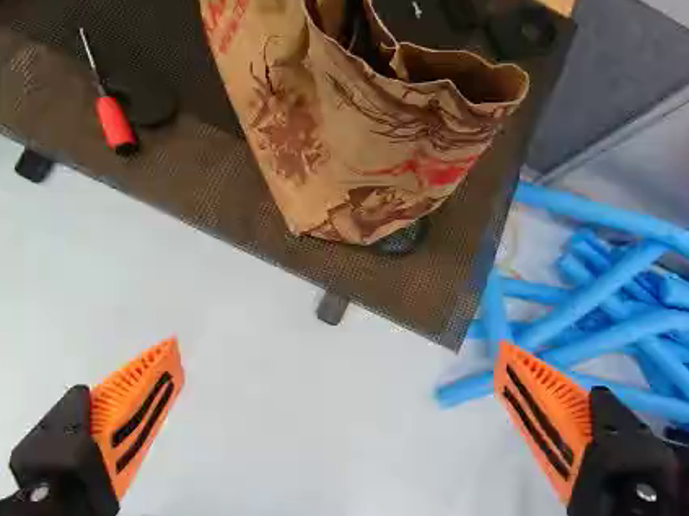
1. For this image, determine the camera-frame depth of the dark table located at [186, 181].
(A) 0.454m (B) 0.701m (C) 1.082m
(A)
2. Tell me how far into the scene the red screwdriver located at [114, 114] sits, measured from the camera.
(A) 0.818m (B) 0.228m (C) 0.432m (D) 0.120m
(C)
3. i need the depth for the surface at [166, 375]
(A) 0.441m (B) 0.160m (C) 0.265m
(B)
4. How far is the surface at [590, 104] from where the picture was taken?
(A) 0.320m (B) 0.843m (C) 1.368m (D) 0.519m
(B)
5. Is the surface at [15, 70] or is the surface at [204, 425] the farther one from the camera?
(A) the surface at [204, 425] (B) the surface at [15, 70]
(A)
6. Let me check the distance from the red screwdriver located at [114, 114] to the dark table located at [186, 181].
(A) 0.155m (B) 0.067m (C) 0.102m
(C)
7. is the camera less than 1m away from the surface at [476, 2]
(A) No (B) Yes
(B)
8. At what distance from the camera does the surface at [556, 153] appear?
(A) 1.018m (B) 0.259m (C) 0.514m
(A)
